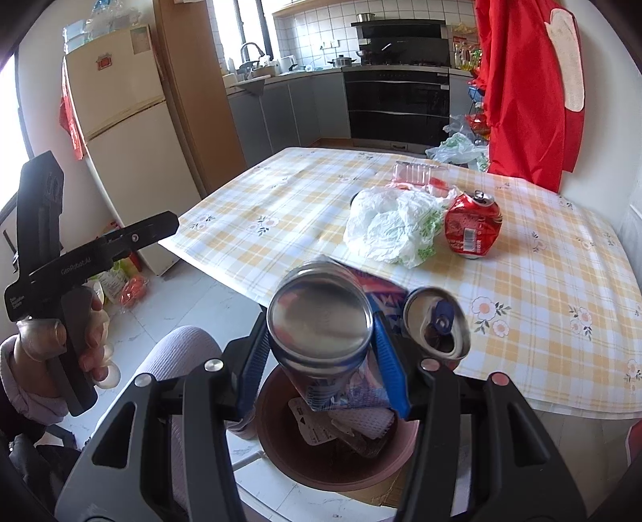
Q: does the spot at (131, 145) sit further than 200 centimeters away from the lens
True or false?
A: False.
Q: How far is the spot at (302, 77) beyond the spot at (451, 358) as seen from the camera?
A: Roughly 160.1 centimeters.
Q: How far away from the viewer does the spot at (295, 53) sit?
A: Roughly 215.5 centimeters.
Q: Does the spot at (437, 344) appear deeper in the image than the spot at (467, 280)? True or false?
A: False.
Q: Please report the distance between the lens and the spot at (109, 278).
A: Roughly 102.9 centimeters.
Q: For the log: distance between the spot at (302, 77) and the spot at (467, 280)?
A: Roughly 214.8 centimeters.
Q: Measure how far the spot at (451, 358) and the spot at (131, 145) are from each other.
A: Roughly 133.0 centimeters.
